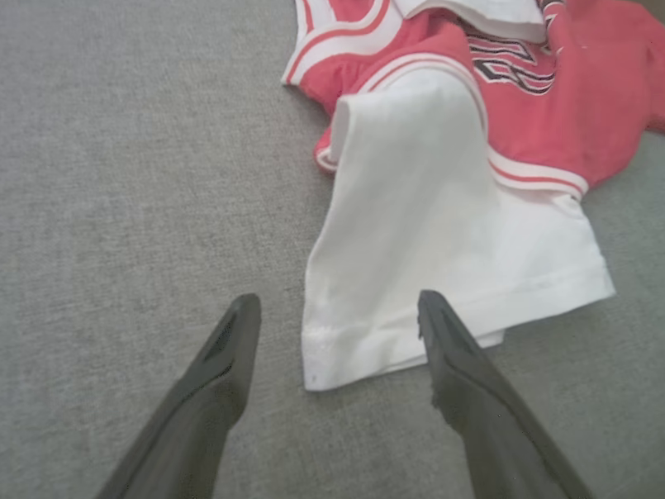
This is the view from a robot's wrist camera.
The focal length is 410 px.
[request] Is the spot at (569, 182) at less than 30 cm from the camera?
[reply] yes
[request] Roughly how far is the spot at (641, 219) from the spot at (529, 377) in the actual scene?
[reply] 12.9 cm
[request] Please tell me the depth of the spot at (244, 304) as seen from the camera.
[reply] 9.5 cm
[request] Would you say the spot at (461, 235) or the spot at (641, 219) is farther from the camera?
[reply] the spot at (641, 219)
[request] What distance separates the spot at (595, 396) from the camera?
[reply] 15.2 cm
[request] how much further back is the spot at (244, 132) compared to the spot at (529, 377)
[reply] 2.3 cm
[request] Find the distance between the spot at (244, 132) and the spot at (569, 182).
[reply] 14.1 cm
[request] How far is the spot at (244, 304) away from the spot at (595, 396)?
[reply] 14.4 cm
